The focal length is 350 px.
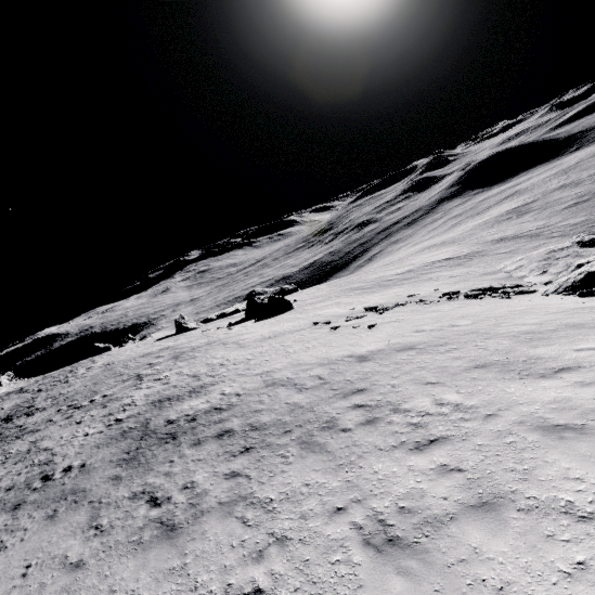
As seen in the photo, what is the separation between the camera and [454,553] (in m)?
5.19

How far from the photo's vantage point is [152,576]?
739 cm

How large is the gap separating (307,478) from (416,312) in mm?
16463

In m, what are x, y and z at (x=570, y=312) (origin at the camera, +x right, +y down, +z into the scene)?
(11.18, 0.64, 13.86)

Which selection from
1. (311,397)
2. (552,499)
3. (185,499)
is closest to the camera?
(552,499)

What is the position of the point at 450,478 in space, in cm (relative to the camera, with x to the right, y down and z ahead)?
(296, 351, 663)

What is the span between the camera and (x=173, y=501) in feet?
31.9

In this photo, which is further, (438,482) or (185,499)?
(185,499)

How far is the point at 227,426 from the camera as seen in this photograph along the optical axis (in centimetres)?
1307

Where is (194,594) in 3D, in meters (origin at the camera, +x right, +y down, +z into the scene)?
(-1.89, 5.50, 6.49)

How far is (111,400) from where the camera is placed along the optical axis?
2351 cm

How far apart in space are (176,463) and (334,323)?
1568cm

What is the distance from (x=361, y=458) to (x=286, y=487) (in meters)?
1.92

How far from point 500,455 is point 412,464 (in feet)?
5.70

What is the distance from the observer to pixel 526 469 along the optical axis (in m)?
6.12

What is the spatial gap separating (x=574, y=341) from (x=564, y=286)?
12.3 metres

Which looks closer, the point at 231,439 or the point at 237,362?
the point at 231,439

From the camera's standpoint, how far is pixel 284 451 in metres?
9.91

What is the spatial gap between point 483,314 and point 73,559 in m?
18.3

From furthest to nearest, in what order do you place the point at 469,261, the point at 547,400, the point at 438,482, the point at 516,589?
the point at 469,261
the point at 547,400
the point at 438,482
the point at 516,589

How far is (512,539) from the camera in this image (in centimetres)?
504

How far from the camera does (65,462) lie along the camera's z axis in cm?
1626

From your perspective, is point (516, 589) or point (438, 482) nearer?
point (516, 589)
